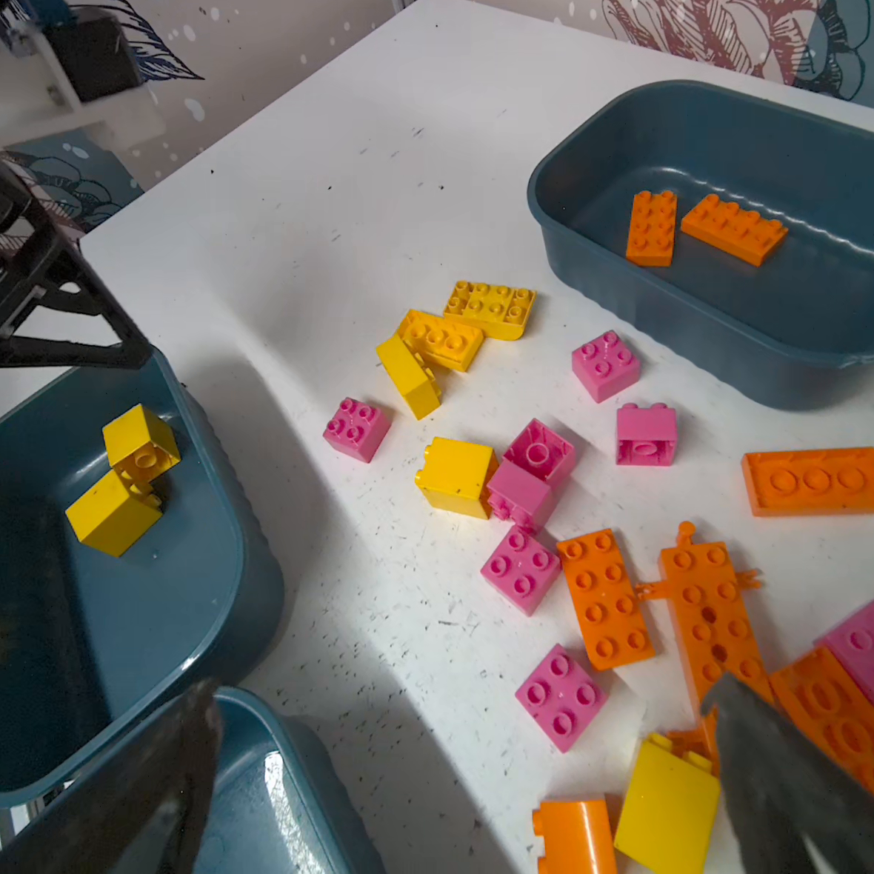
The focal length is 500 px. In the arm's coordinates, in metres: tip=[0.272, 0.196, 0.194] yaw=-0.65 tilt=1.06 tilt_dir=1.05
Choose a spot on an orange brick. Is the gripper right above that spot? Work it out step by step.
Orange brick: pixel (597, 575)
Going straight down, the gripper lands at: (542, 742)
Gap right in the image ≈ 0.036 m
Gap up in the image ≈ 0.071 m
Image right, in the arm's axes = (cos(yaw), sin(yaw)) = (cos(-0.65), sin(-0.65)) = (0.796, -0.605)
Image up, in the arm's axes = (-sin(yaw), cos(yaw)) = (0.605, 0.796)
Move = gap right × image right + gap up × image up = 0.036 × (0.796, -0.605) + 0.071 × (0.605, 0.796) = (0.072, 0.035) m
Goal = tip + move = (0.272, 0.196) + (0.072, 0.035) = (0.344, 0.231) m
Distance to move = √(0.072² + 0.035²) = 0.080 m
Lined up (within 0.02 m)? 0.080 ≥ 0.02, so no
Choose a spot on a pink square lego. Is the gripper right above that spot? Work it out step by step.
Pink square lego: pixel (557, 696)
Going straight down, the gripper lands at: (542, 742)
Gap right in the image ≈ 0.010 m
Gap up in the image ≈ 0.016 m
Image right, in the arm's axes = (cos(yaw), sin(yaw)) = (cos(-0.65), sin(-0.65)) = (0.796, -0.605)
Image up, in the arm's axes = (-sin(yaw), cos(yaw)) = (0.605, 0.796)
Move = gap right × image right + gap up × image up = 0.010 × (0.796, -0.605) + 0.016 × (0.605, 0.796) = (0.018, 0.007) m
Goal = tip + move = (0.272, 0.196) + (0.018, 0.007) = (0.290, 0.203) m
Distance to move = √(0.018² + 0.007²) = 0.019 m
Lined up (within 0.02 m)? 0.019 < 0.02, so yes
